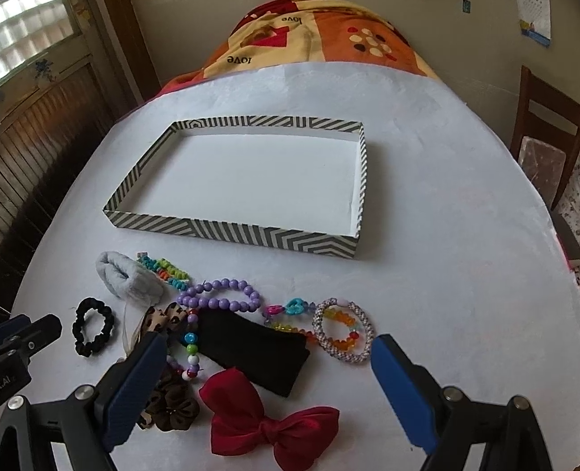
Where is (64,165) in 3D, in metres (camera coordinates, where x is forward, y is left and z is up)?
(0.483, 0.542, 0.188)

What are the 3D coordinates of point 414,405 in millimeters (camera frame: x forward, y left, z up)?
(68, -41, -53)

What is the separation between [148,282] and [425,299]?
0.909 feet

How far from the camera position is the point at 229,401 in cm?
17.3

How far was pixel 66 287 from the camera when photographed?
0.28 m

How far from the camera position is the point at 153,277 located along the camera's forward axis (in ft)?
0.81

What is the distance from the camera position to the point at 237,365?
0.641 ft

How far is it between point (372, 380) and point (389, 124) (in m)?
0.41

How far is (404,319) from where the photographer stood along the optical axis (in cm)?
23.6

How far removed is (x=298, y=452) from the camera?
0.520 feet

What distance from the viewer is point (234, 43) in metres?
0.58

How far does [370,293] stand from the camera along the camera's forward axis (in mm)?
256

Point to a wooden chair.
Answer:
(546, 134)

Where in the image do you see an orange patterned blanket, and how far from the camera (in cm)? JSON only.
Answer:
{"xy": [314, 40], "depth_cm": 51.9}

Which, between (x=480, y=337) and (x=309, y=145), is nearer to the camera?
(x=480, y=337)

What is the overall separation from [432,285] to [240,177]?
28.0 centimetres

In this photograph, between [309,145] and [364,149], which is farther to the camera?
[309,145]

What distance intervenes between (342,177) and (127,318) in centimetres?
31.7

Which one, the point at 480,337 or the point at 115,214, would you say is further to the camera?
the point at 115,214
